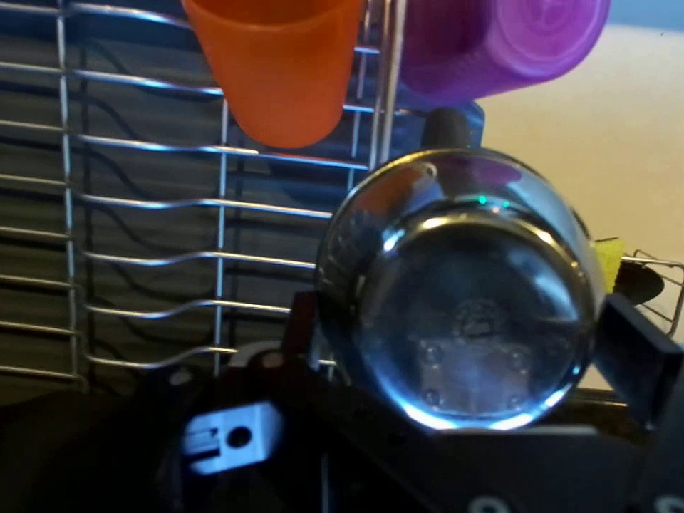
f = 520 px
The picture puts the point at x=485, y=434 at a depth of 3.7 inches.
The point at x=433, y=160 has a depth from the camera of 6.1 inches.
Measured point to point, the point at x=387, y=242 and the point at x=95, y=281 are 10.4 inches apart.
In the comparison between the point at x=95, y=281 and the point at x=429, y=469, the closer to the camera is the point at x=429, y=469.
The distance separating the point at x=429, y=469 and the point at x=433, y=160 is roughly 3.9 inches.
